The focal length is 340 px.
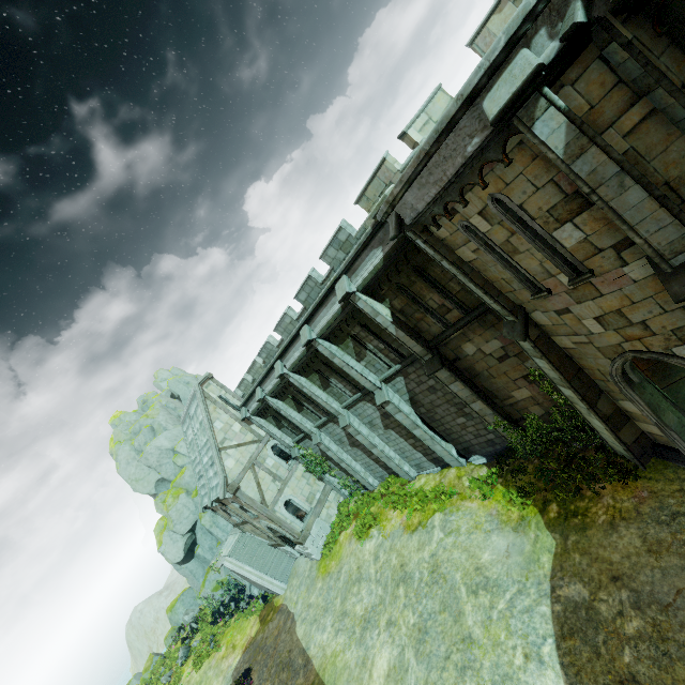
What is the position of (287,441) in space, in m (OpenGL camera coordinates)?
(-3.88, -6.97, -24.11)

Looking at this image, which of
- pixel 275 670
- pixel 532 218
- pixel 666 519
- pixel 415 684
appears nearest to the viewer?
pixel 532 218

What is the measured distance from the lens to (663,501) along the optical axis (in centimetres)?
891

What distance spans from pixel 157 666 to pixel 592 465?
41.9 metres

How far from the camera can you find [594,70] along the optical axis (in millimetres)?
5070

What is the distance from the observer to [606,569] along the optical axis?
29.1 ft

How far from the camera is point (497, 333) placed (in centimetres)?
1178

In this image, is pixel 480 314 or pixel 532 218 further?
pixel 480 314

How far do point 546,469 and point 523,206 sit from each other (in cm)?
1005

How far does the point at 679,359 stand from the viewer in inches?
277

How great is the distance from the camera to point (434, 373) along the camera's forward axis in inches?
523

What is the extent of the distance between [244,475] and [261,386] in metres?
6.34

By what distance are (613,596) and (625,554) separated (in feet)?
3.45

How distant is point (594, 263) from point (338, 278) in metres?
8.15

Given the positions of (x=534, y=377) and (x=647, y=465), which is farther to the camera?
(x=534, y=377)

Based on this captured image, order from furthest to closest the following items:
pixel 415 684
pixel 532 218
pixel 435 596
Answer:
pixel 435 596 → pixel 415 684 → pixel 532 218

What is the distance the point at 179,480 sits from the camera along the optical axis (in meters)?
34.2

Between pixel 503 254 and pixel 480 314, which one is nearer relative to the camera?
pixel 503 254

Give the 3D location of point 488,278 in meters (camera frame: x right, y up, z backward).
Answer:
(3.84, 1.67, -8.99)

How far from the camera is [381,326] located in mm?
13359

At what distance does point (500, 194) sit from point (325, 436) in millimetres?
17800

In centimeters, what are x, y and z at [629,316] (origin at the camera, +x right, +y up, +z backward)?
(595, 54, -709)

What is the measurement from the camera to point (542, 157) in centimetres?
595
